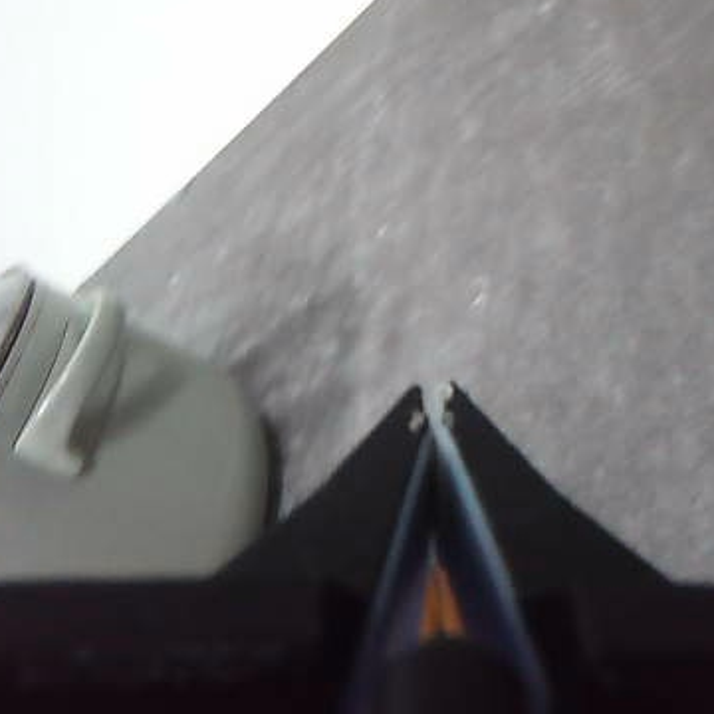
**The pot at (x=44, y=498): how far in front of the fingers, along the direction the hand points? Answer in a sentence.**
Projected onto the approach axis, the distance from the fingertips to the pot at (x=44, y=498) comes to 0.143 m.

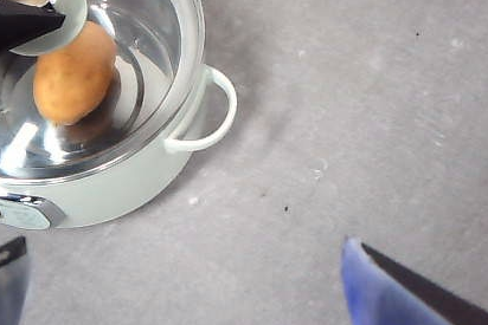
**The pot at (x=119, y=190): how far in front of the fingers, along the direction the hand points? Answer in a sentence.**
Projected onto the approach axis, the distance from the fingertips to the pot at (x=119, y=190) comes to 0.253 m.

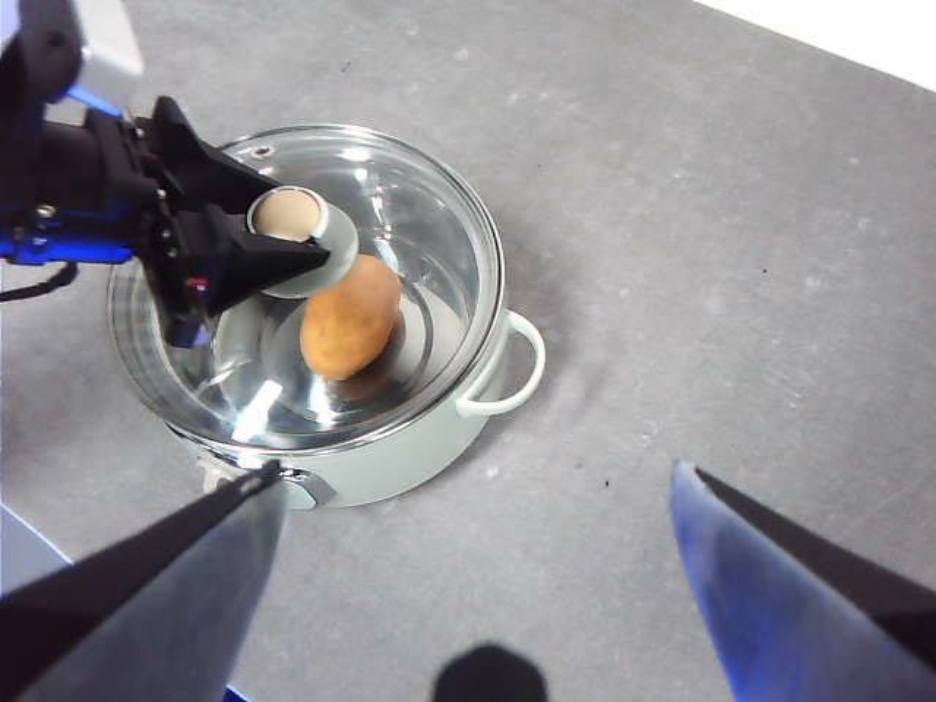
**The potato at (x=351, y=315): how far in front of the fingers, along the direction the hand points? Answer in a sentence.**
Projected onto the approach axis, the distance from the fingertips to the potato at (x=351, y=315) comes to 0.299 m.

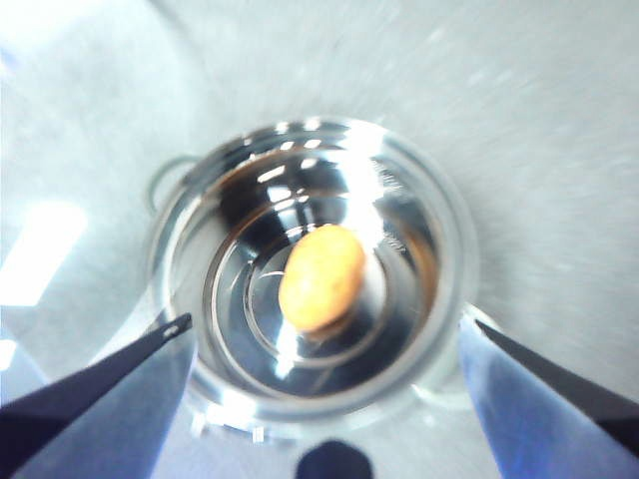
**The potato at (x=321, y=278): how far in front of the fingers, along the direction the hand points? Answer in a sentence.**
Projected onto the approach axis, the distance from the fingertips to the potato at (x=321, y=278) comes to 0.186 m.

